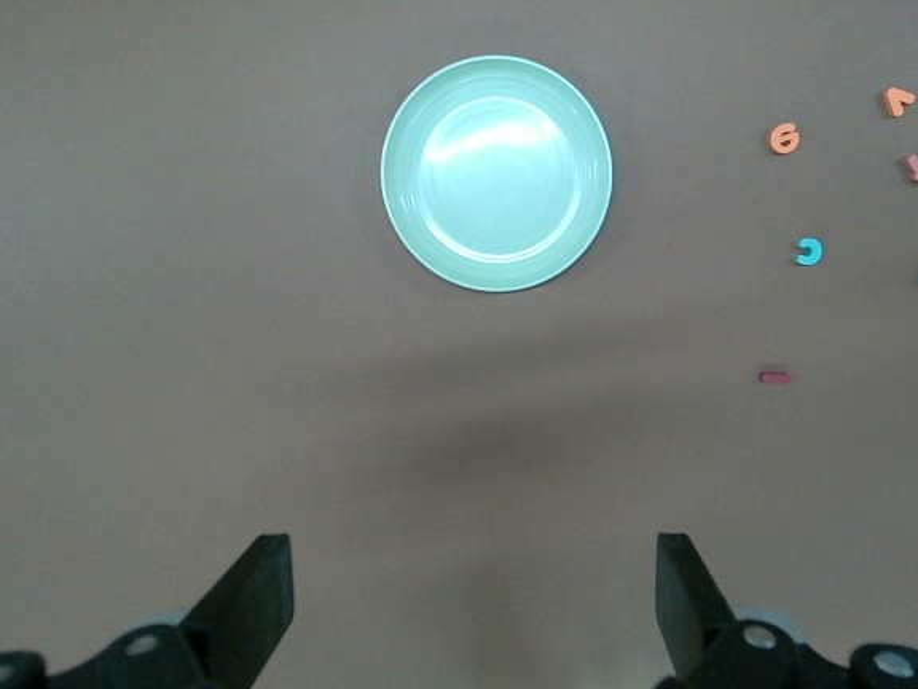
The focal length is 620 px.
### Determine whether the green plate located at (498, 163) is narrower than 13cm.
No.

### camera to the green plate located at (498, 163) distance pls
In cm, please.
54.5

